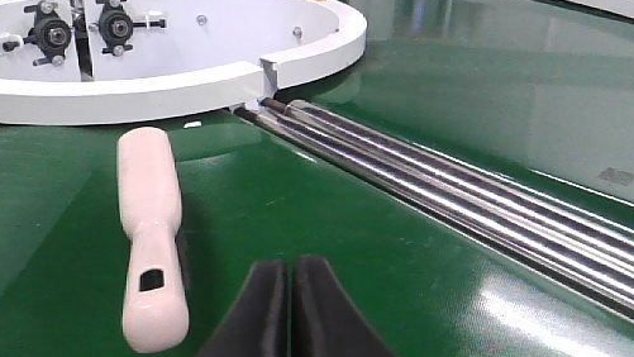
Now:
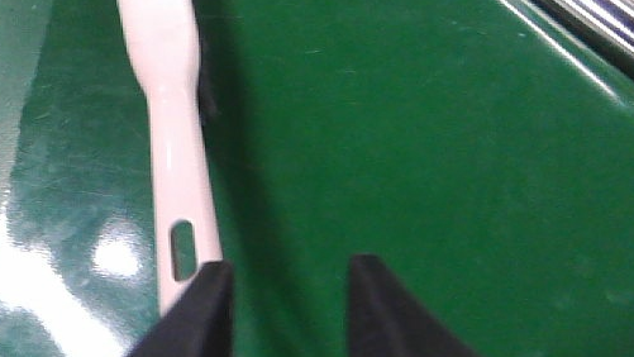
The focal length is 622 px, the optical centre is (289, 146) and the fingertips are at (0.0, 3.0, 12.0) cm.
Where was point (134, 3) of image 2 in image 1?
[131, 184]
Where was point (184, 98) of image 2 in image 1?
[164, 226]
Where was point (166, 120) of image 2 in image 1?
[147, 235]
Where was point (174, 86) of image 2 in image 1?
[156, 221]
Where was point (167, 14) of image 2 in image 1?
[158, 188]
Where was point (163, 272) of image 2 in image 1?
[130, 292]
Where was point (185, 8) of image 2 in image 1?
[174, 188]
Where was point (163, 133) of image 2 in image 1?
[143, 239]
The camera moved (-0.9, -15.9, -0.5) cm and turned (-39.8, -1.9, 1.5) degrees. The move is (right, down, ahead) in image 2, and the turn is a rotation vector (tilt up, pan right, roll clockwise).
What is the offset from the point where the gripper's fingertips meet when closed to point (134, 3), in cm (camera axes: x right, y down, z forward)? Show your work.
Match in image 1: (131, 184)
Lens distortion: small
With the camera's turn undone = (131, 184) rotated by (39.8, 1.9, -1.5) degrees = (114, -303)
Shift in y = -303 - 3 = -306 px
Pixels from centre = -303 - 146 = -449 px
Depth = (focal length * move down - pixels from centre * move ahead) / shift = (622 * (-15.9) - (-449) * (-0.5)) / (-306) = (-9889.8 - 224.5) / (-306) = -10114.3 / (-306) = 33.1 cm
Right of the camera = (x - centre x) * depth / focal length = (134 - 289) * 33.1 / 622 = -8.2 cm
Down from the camera = (y - centre y) * depth / focal length = (3 - 146) * 33.1 / 622 = -7.6 cm
Offset = (right, down, depth) - fingertips = (-8.2, -7.6, 33.1) - (0.0, 3.0, 12.0) = (-8.2, -10.6, 21.1) cm
Between the fingers? no
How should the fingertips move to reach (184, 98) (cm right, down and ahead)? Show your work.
Match in image 1: (164, 226)
Lens distortion: small
With the camera's turn undone = (164, 226) rotated by (39.8, 1.9, -1.5) degrees = (163, -245)
Shift in y = -245 - 98 = -343 px
Pixels from centre = -245 - 146 = -391 px
Depth = (focal length * move down - pixels from centre * move ahead) / shift = (622 * (-15.9) - (-391) * (-0.5)) / (-343) = (-9889.8 - 195.5) / (-343) = -10085.3 / (-343) = 29.4 cm
Right of the camera = (x - centre x) * depth / focal length = (184 - 289) * 29.4 / 622 = -5.0 cm
Down from the camera = (y - centre y) * depth / focal length = (98 - 146) * 29.4 / 622 = -2.3 cm
Offset = (right, down, depth) - fingertips = (-5.0, -2.3, 29.4) - (0.0, 3.0, 12.0) = (-5.0, -5.3, 17.4) cm
Between the fingers? no
